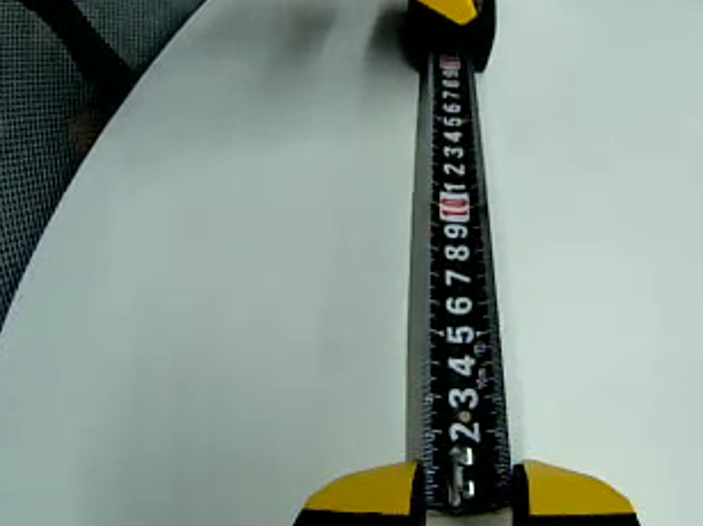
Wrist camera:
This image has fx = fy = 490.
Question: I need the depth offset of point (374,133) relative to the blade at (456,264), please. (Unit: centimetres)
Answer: Around 6.2 cm, I think.

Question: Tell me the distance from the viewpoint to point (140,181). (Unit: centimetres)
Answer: Around 21.0 cm.

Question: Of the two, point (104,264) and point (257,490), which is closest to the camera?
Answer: Point (257,490) is nearer the lens.

